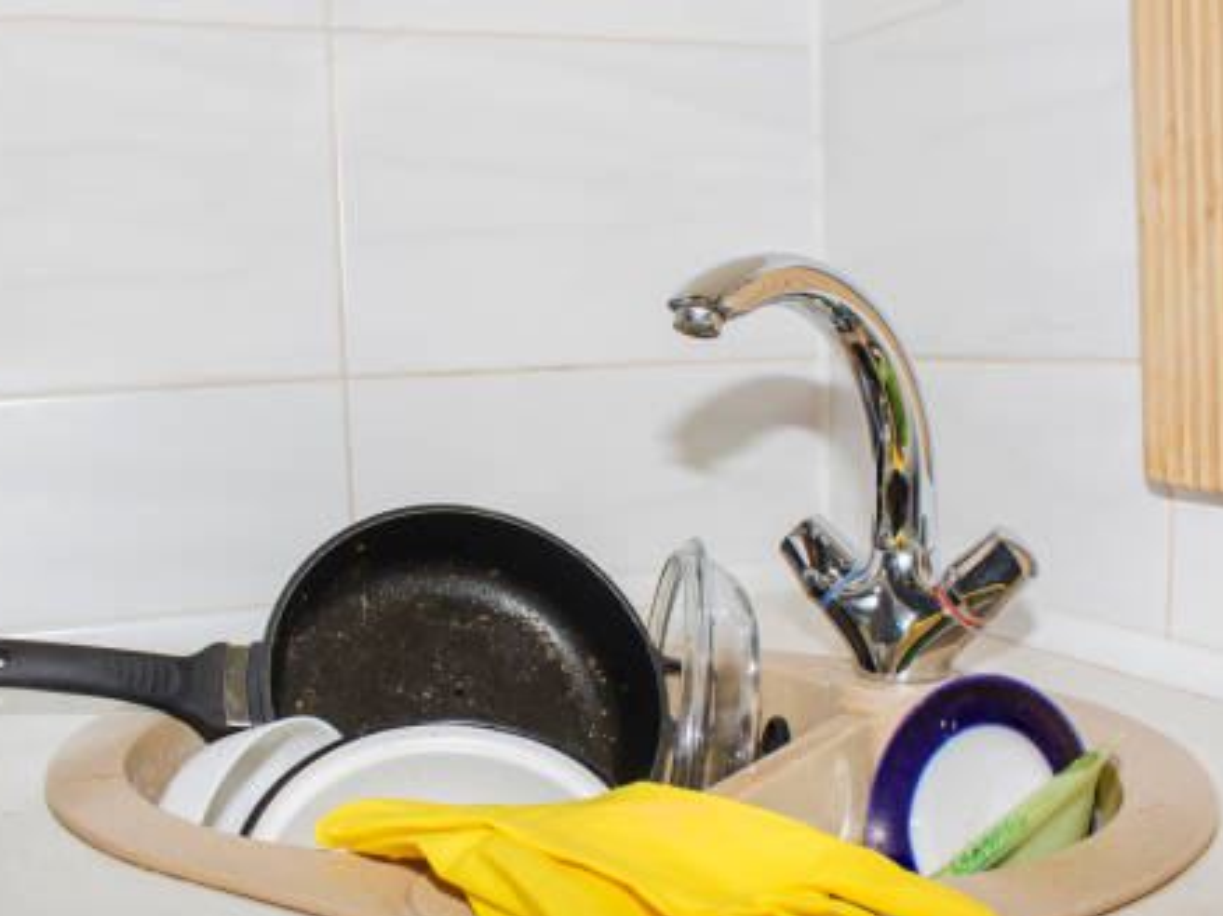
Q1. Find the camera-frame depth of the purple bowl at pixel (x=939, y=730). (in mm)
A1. I'd estimate 1134 millimetres.

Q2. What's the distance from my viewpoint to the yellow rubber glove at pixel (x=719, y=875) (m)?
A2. The depth is 0.924 metres.

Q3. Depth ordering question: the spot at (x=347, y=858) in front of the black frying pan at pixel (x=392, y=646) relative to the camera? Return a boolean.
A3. true

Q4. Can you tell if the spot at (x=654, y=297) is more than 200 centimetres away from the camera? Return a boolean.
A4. false

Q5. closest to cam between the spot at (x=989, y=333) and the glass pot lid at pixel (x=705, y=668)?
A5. The glass pot lid at pixel (x=705, y=668), it seems.

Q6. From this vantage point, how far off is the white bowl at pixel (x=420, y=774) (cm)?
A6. Depth: 108.5 centimetres.

